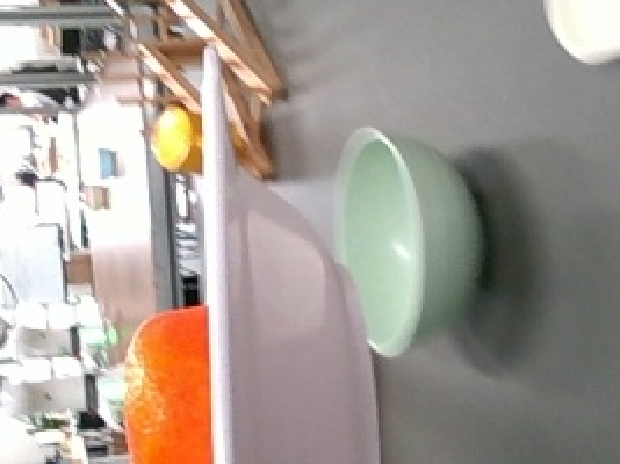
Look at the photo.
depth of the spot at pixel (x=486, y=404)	54.0 centimeters.
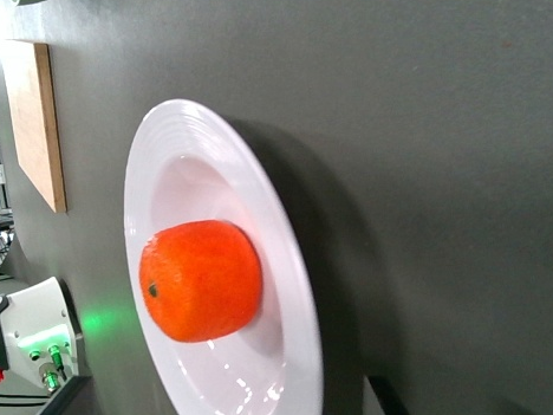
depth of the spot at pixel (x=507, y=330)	15.0 centimeters.
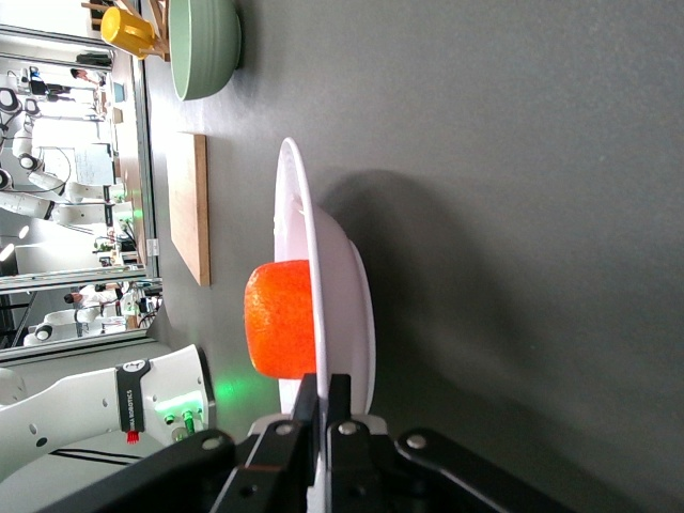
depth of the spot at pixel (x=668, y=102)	11.3 centimeters.
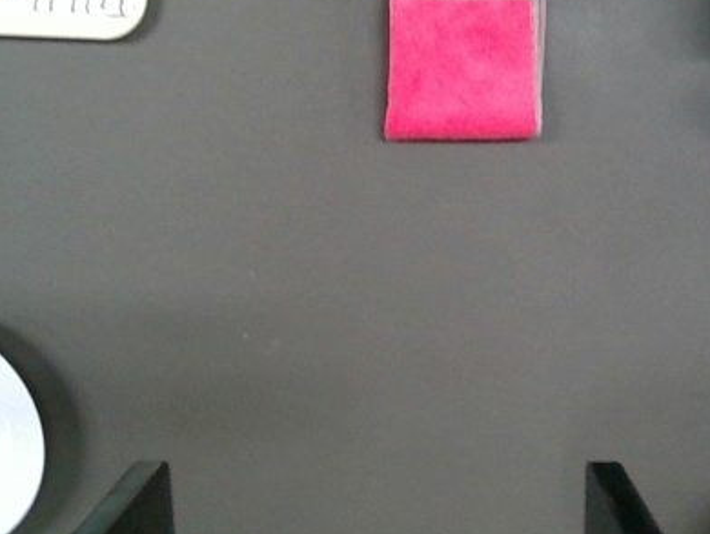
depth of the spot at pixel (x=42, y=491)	64.7 centimeters.
